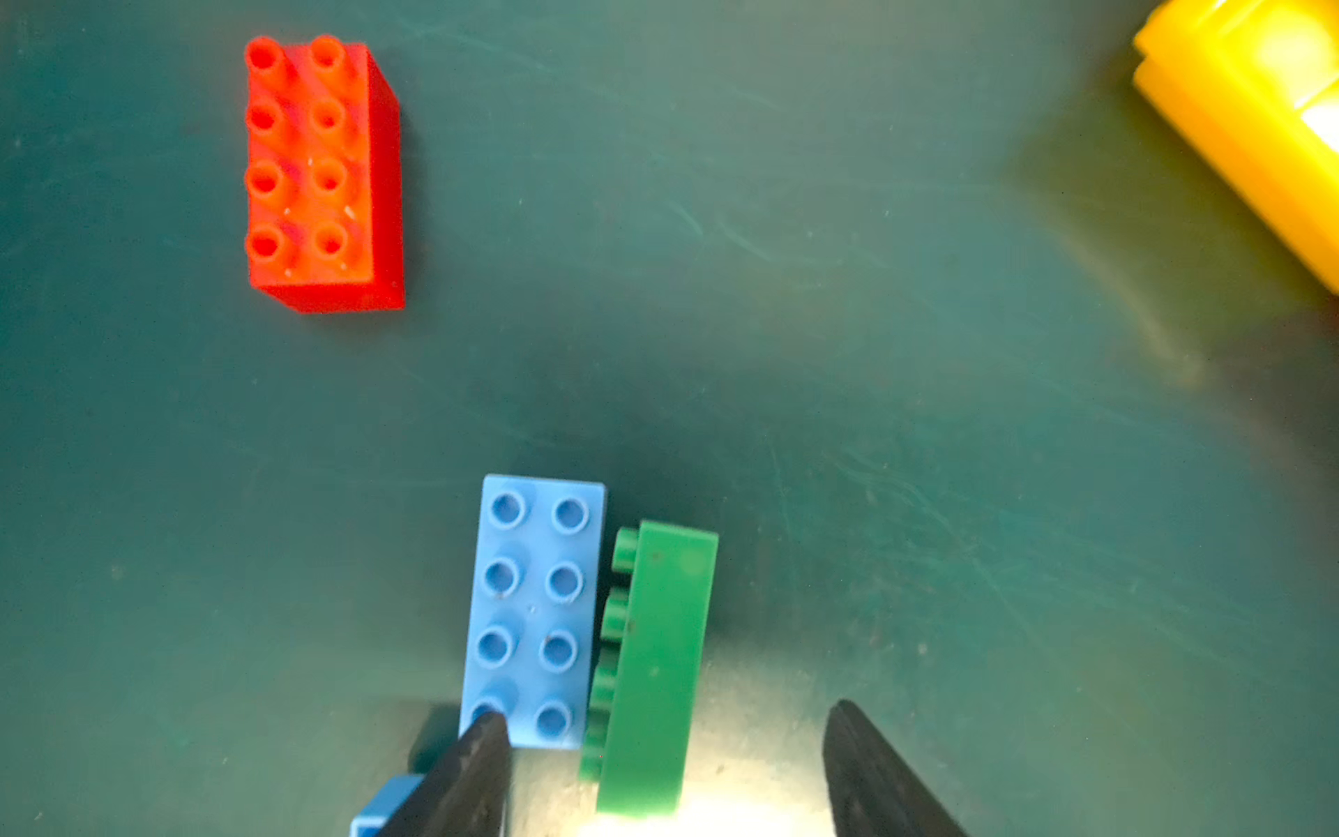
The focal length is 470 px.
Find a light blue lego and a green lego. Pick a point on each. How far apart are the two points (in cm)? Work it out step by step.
Light blue lego: pixel (532, 609), depth ≈ 12.2 cm
Green lego: pixel (655, 667), depth ≈ 11.1 cm
Gap in the image plane ≈ 3.3 cm
Depth gap = 12.2 - 11.1 = 1.1 cm
Total distance = sqrt(gap in the image plane^2 + depth gap^2) = sqrt(3.3^2 + 1.1^2) = 3.5 cm
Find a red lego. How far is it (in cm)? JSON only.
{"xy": [320, 174], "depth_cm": 12.5}
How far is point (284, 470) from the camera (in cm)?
14.1
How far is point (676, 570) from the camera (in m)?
0.113
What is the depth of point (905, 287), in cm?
15.5
